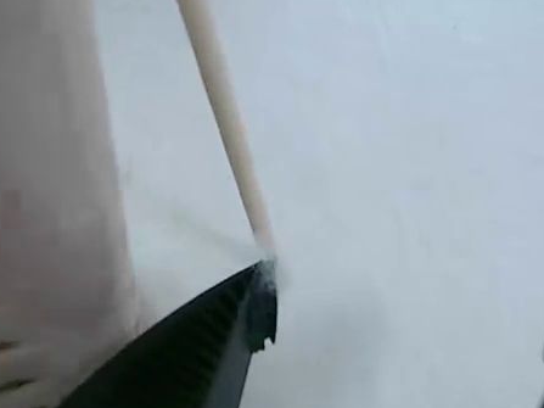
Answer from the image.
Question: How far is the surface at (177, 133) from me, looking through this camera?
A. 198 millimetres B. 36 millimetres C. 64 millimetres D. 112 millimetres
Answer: A

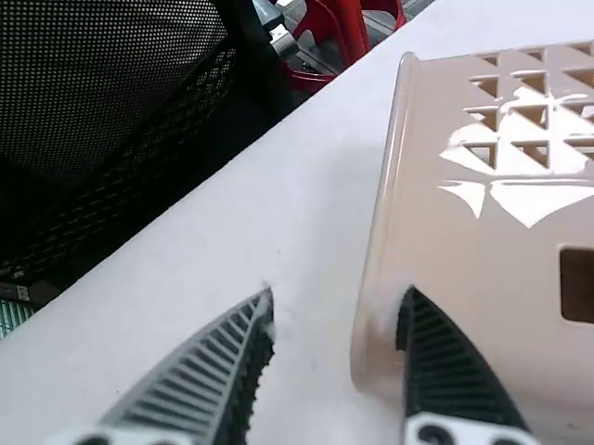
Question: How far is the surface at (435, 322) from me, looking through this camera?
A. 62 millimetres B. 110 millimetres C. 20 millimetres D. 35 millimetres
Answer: B

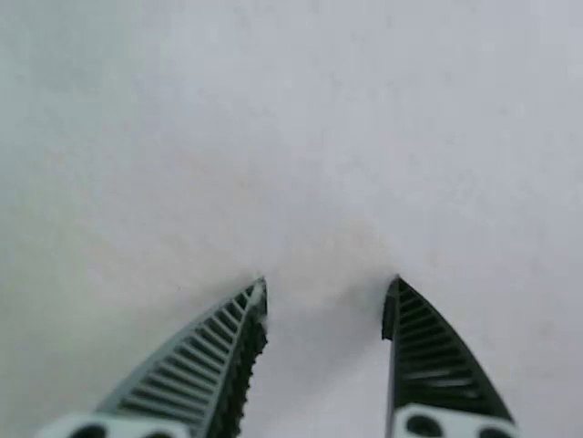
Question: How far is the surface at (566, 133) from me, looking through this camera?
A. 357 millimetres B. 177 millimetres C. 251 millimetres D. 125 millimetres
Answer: D

